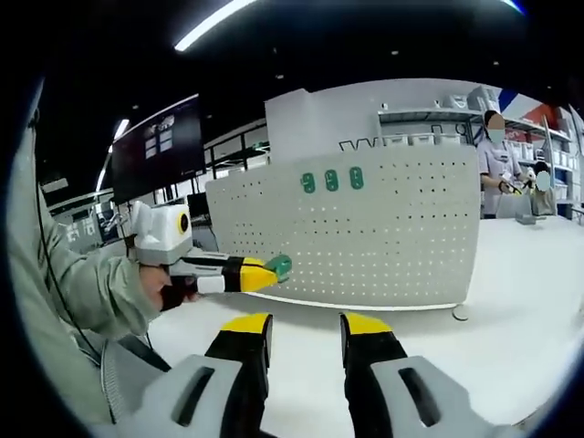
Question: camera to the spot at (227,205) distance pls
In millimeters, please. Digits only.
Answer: 517

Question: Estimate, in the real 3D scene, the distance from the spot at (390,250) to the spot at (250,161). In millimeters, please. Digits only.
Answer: 4081

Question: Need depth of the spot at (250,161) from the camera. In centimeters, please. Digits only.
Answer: 395.1

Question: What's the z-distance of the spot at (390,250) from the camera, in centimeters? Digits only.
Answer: 37.5

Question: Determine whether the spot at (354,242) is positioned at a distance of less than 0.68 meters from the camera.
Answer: yes

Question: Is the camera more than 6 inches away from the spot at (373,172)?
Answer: yes

